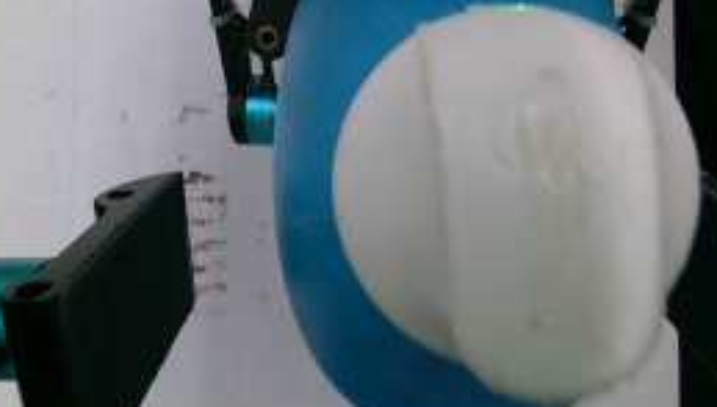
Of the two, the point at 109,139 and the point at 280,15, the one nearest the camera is the point at 280,15.
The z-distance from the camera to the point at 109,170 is 0.299 meters.
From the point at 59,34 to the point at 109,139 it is 0.059 meters.
